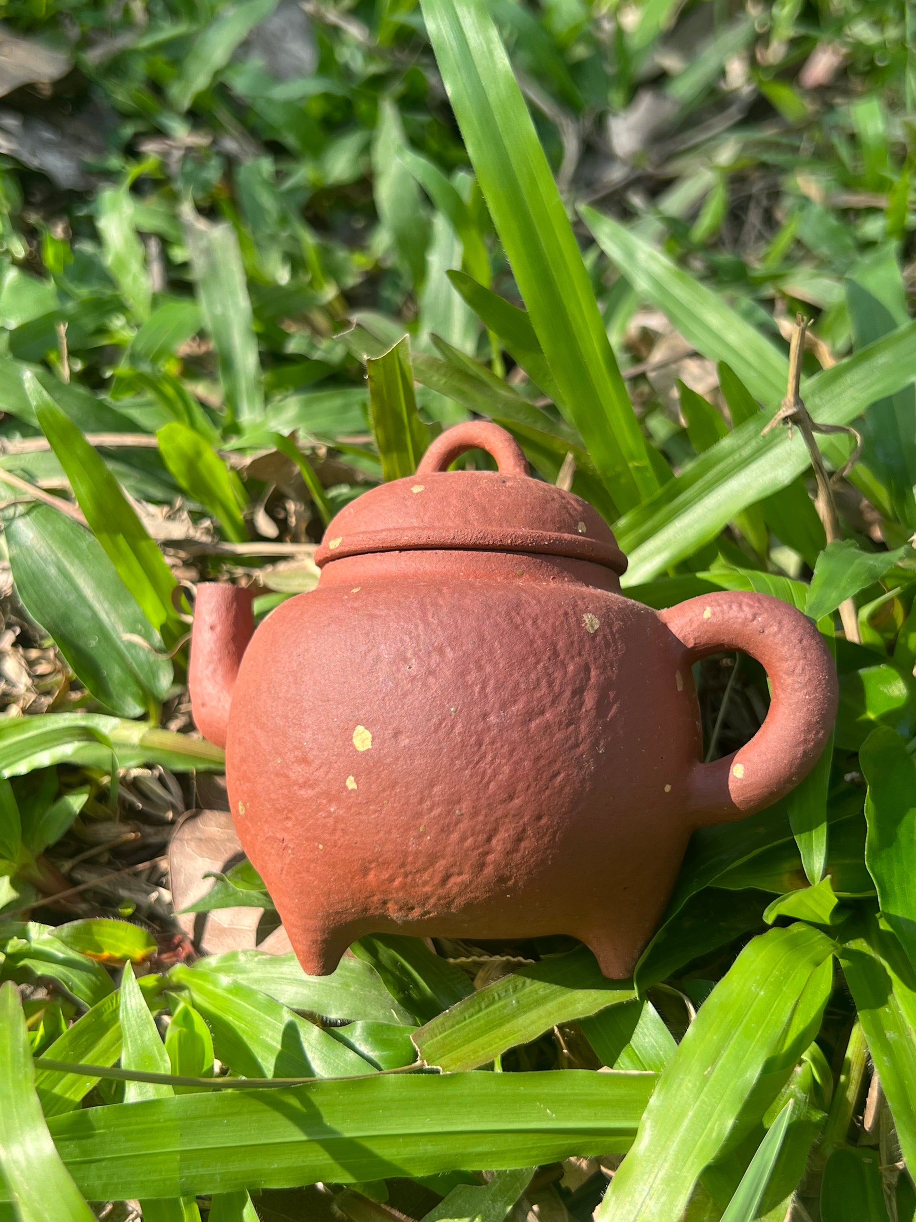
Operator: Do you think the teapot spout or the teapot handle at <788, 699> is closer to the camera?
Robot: Pretty sure it's the teapot handle.
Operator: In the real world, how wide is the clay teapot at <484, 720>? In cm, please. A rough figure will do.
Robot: That'd be about 9 centimetres.
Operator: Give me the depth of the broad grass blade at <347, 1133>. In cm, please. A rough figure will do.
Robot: Estimated at 17 centimetres.
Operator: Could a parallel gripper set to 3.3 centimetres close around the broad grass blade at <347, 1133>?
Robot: yes
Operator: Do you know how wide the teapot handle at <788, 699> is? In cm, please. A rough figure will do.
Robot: Around 2 centimetres, I'd say.
